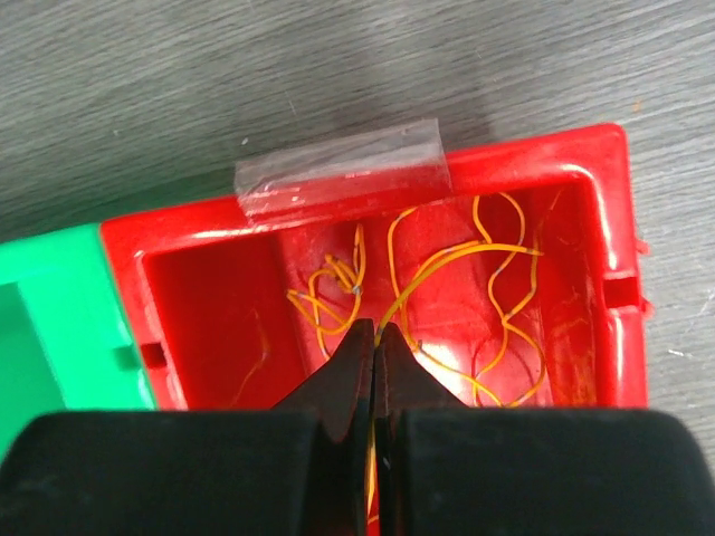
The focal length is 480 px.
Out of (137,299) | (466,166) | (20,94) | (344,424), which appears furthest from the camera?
(20,94)

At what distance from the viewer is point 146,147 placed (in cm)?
19.4

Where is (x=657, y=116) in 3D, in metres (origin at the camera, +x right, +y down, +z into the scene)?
(0.101, -0.051, 0.156)

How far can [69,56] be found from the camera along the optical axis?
0.189m

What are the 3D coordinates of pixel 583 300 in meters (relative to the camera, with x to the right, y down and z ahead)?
(0.053, 0.008, 0.110)

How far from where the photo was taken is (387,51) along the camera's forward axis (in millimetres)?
167

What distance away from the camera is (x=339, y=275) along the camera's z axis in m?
0.188

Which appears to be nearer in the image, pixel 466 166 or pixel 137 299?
pixel 466 166

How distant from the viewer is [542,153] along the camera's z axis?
0.309 ft

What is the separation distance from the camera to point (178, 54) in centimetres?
18.1

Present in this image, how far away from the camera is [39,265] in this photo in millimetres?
124

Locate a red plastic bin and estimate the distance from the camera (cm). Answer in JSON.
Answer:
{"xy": [609, 222], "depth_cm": 9.6}

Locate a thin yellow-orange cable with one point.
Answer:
(451, 257)

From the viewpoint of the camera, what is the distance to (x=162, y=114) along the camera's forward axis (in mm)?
189

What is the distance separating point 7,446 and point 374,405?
193mm

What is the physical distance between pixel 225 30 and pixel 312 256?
8.7 centimetres

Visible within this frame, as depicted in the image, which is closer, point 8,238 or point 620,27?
point 620,27

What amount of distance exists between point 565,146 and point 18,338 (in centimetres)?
22.9

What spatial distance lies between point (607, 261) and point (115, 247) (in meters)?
0.111
